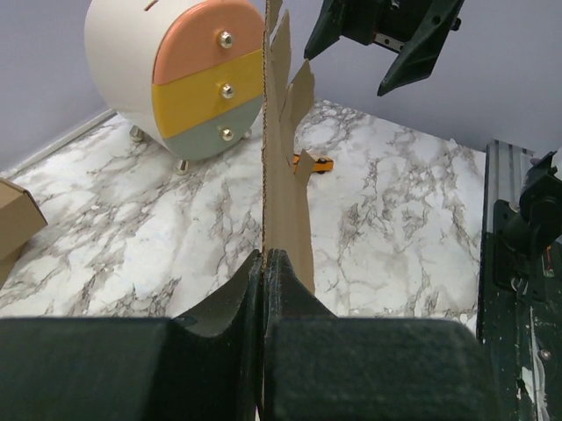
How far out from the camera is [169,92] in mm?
447

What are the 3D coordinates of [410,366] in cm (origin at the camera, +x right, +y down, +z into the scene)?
(1.1, 1.4, 3.1)

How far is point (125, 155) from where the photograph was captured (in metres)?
0.596

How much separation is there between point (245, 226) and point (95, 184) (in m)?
0.251

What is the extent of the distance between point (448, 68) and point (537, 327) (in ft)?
1.683

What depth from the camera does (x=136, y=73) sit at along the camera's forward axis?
0.441 metres

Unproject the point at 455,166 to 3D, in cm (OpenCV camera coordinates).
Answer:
(34.2, -9.8, 68.4)

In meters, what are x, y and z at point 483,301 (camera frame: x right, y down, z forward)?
(0.279, 0.121, 0.478)

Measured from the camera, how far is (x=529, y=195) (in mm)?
469

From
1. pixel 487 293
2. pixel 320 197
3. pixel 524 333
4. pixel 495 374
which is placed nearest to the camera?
pixel 495 374

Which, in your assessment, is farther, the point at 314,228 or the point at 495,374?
the point at 314,228

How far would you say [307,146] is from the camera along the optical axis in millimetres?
674

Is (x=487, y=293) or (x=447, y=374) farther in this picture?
(x=487, y=293)

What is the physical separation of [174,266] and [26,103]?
373 mm

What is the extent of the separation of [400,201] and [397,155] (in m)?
0.134

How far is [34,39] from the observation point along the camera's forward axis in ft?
1.716

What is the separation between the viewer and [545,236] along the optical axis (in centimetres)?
48.6

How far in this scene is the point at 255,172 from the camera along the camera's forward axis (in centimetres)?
60.5

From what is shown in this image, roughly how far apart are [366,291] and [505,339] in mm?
185

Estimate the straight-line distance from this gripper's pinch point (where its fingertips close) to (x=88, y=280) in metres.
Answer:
0.375

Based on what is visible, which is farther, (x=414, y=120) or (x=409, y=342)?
(x=414, y=120)

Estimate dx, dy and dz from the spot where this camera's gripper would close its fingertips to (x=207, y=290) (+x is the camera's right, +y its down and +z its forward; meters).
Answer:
(-0.091, 0.079, 0.292)

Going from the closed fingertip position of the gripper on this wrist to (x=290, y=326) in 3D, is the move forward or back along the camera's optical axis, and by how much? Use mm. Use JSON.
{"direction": "back", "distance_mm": 116}

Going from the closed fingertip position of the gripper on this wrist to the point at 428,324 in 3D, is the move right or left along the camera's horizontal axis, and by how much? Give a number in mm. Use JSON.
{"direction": "right", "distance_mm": 21}

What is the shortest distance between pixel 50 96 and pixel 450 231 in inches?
27.78

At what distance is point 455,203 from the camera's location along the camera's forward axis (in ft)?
1.999

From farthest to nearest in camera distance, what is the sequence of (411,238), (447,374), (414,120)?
(414,120) > (411,238) > (447,374)
